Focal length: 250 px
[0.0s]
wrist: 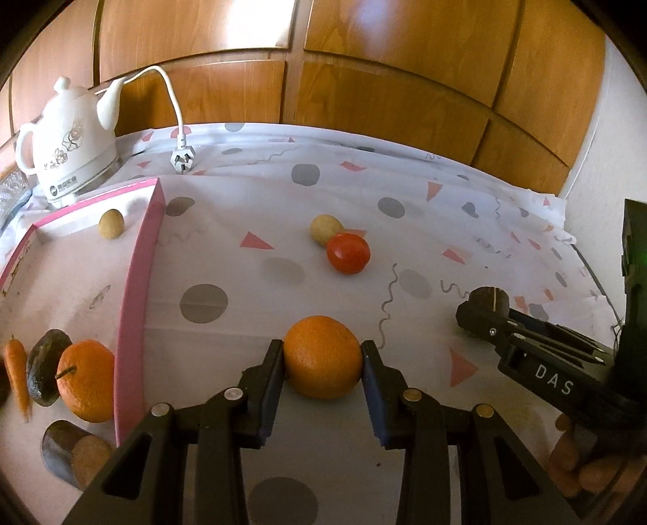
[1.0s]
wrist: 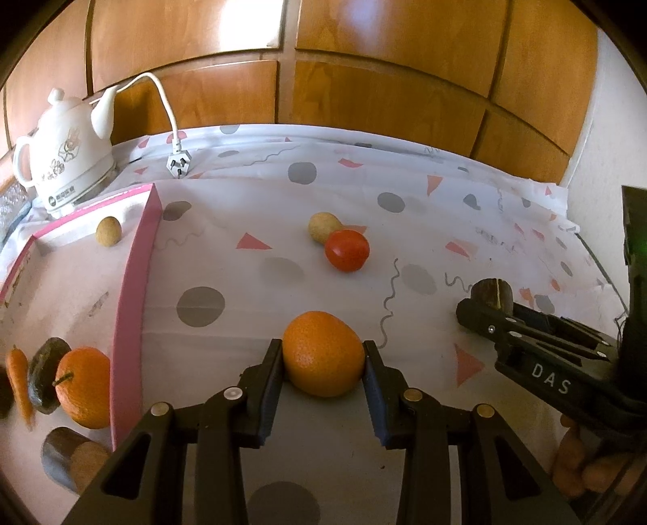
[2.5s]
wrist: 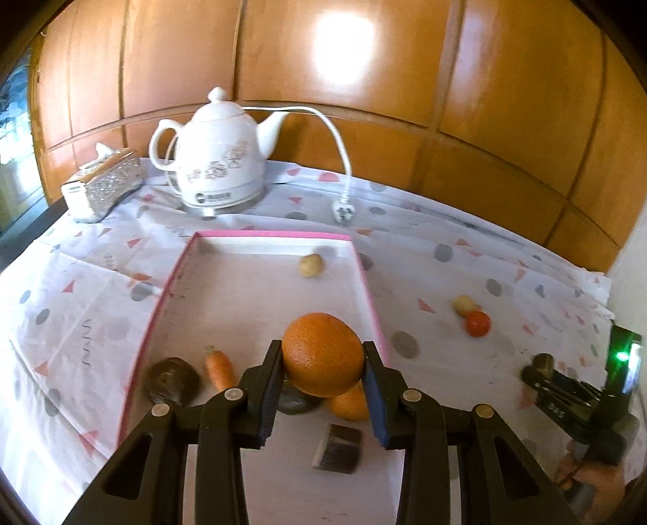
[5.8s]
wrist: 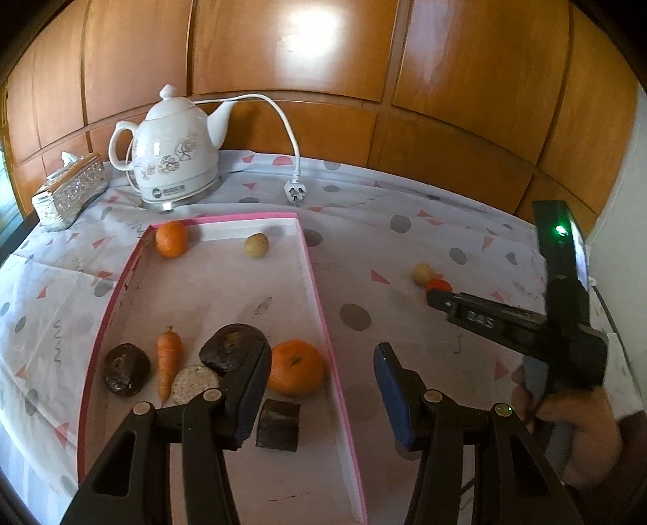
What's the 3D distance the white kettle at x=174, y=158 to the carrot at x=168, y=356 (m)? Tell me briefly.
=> Close to 0.278 m.
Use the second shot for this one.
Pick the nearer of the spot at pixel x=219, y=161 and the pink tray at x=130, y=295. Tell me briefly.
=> The pink tray at x=130, y=295.
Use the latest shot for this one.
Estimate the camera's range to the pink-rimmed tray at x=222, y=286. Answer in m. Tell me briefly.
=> 0.226 m.
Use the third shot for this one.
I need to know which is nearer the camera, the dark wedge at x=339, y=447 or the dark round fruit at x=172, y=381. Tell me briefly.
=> The dark wedge is closest.
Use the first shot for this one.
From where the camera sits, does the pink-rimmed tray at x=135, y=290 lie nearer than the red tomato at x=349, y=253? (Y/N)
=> Y
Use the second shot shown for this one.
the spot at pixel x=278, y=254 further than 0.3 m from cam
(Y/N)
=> N
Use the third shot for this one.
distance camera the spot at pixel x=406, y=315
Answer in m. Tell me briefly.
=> Close to 0.247 m.
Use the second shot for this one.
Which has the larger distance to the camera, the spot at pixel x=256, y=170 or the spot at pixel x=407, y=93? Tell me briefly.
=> The spot at pixel x=407, y=93 is deeper.
